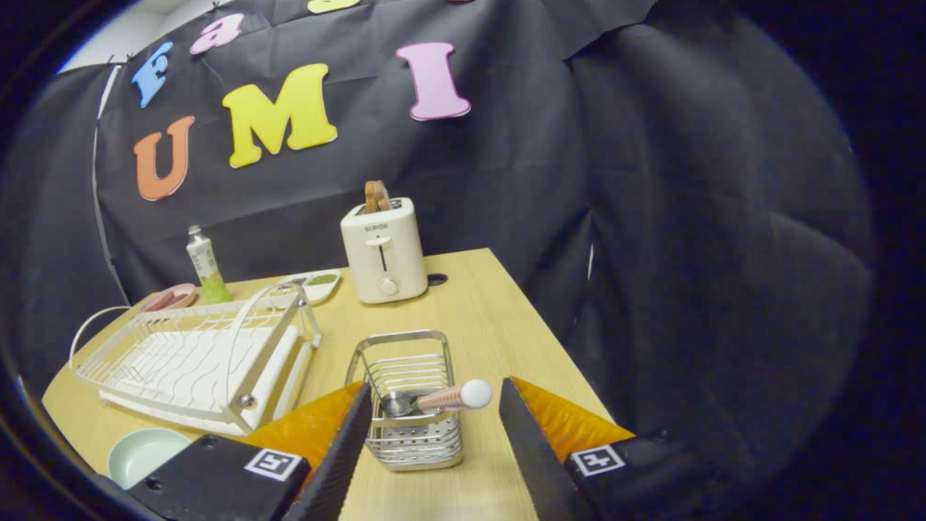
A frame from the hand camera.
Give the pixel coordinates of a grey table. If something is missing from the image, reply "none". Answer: none
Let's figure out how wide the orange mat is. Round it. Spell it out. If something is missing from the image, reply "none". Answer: none
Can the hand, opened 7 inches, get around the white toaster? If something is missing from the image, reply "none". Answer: yes
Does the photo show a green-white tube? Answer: yes
